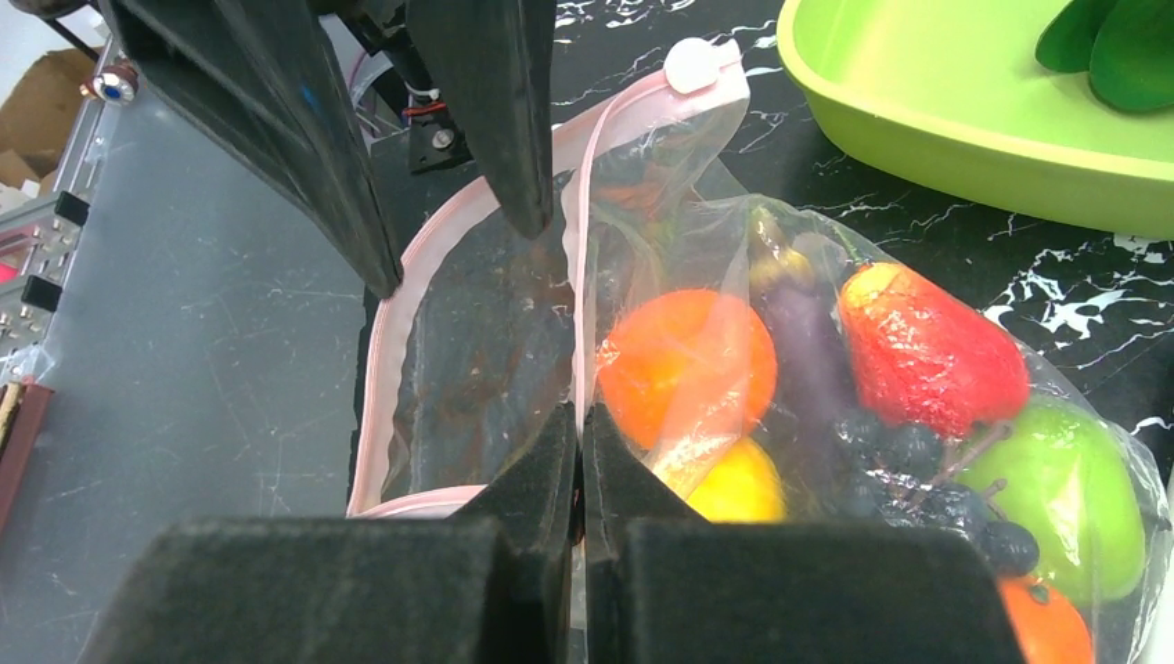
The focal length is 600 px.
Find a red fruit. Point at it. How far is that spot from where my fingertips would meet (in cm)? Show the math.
Where the fingertips would meet: pixel (580, 415), depth ~ 14.9 cm
Red fruit: pixel (939, 370), depth ~ 21.9 cm
Forward = object depth - fingertip depth = 21.9 - 14.9 = 7.0 cm
Right of the fingertips ~ 13.1 cm
Down from the fingertips ~ -0.7 cm
Straight-line distance = sqrt(forward**2 + right**2 + down**2) = sqrt(7.0**2 + 13.1**2 + (-0.7)**2) = 14.9 cm
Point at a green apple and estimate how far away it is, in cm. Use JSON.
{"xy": [1069, 498], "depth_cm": 19.9}
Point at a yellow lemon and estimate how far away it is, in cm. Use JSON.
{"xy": [739, 497], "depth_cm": 23.1}
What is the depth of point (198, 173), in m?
0.615
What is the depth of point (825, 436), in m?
0.231
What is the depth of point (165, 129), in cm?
67.3
